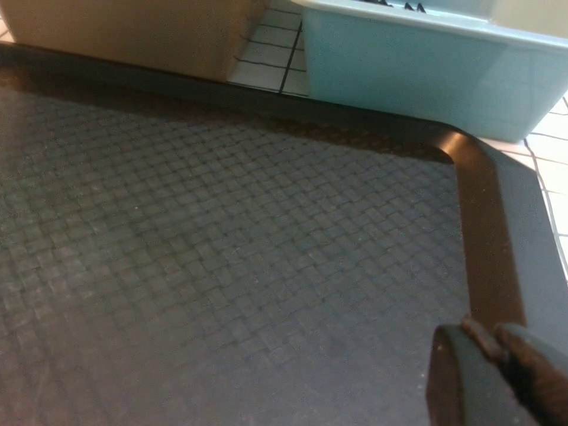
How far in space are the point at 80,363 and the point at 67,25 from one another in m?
0.274

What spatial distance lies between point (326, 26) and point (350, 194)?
113 mm

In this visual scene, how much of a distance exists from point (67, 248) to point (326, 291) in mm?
142

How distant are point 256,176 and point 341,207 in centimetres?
6.0

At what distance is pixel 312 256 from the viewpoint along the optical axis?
0.303m

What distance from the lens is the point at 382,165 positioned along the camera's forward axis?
14.69 inches

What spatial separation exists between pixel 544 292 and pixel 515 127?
16.8 centimetres

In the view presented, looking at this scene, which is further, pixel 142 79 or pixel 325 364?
pixel 142 79

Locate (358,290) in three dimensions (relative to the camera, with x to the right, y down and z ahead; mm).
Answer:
(40, 42, 287)

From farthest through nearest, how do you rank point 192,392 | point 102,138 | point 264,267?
1. point 102,138
2. point 264,267
3. point 192,392

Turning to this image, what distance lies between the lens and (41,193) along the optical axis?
32.0 centimetres

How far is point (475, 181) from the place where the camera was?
34.4 centimetres

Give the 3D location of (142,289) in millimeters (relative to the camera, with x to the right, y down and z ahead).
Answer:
(-72, 39, 275)

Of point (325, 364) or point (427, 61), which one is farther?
point (427, 61)

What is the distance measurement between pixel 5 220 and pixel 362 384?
21.3cm

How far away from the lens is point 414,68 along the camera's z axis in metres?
0.363

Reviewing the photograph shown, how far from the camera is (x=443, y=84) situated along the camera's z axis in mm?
368

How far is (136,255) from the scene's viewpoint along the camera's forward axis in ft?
0.957

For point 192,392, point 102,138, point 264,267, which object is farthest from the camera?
point 102,138

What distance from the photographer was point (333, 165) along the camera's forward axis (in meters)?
0.369

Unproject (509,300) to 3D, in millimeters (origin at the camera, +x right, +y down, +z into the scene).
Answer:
(108, 42, 258)

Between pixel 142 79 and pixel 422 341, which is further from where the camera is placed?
pixel 142 79

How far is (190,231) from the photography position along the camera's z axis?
1.016 feet
